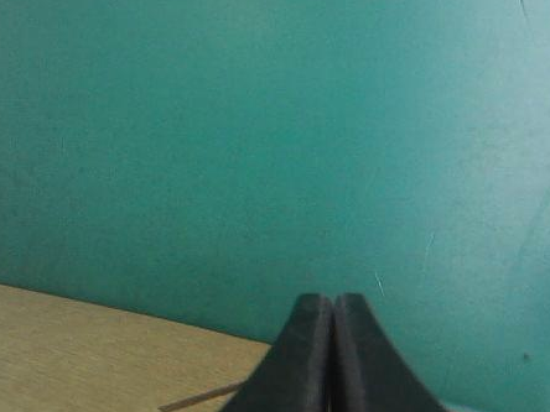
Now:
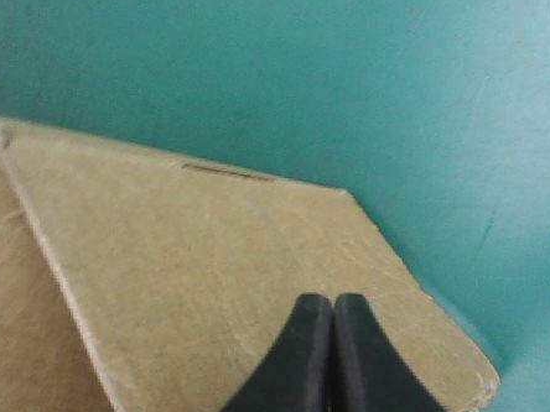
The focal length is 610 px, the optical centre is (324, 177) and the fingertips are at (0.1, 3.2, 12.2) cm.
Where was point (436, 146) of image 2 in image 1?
[394, 298]
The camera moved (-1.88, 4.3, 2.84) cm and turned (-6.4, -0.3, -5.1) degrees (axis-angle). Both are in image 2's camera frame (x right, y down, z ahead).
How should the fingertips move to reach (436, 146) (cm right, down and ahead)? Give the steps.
Match in image 1: (394, 298)
Lens distortion: small
With the camera's turn undone = (394, 298) rotated by (6.4, 0.3, 5.1) degrees = (388, 234)
Disparity in y = 234 - 146 = 88 px
Pixels from centre = 234 - 177 = 57 px
Depth = (focal length × move down - pixels from centre × move ahead) / disparity = (610 × 4.3 - 57 × 2.84) / 88 = (2623 - 161.88) / 88 = 2461.12 / 88 = 28.0 cm
Right of the camera = (x - centre x) × depth / focal length = (436 - 324) × 28.0 / 610 = 5.1 cm
Down from the camera = (y - centre y) × depth / focal length = (146 - 177) × 28.0 / 610 = -1.4 cm
From the fingertips = (right, down, depth) - fingertips = (5.1, -1.4, 28.0) - (0.1, 3.2, 12.2) = (5.0, -4.6, 15.8) cm
Between the fingers? no
